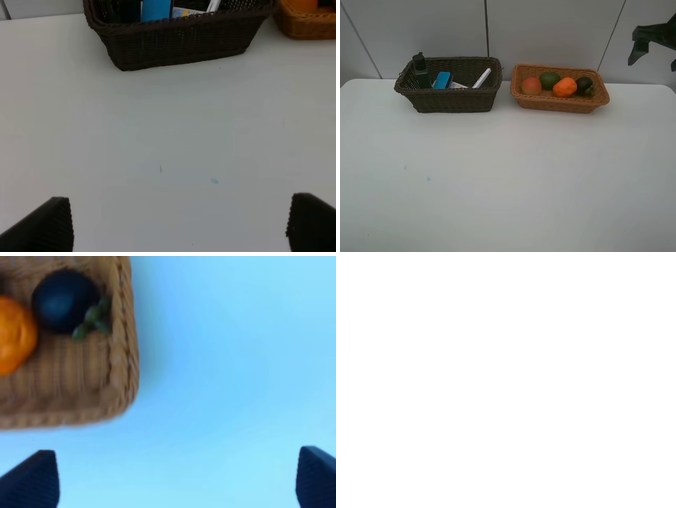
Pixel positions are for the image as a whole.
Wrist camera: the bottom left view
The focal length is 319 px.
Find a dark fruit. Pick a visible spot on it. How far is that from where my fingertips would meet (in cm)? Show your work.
Where the fingertips would meet: at (175, 462), depth ≈ 12.0 cm
Dark fruit: at (64, 301), depth ≈ 28.9 cm
Forward = object depth − fingertip depth = 28.9 − 12.0 = 16.9 cm
Right of the fingertips ≈ -9.6 cm
Down from the fingertips ≈ -10.3 cm
Total distance = √(forward² + right² + down²) = √(16.9² + (-9.6)² + (-10.3)²) = 22.0 cm
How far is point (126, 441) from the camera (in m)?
0.337
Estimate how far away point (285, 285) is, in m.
0.345
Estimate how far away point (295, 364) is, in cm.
33.9
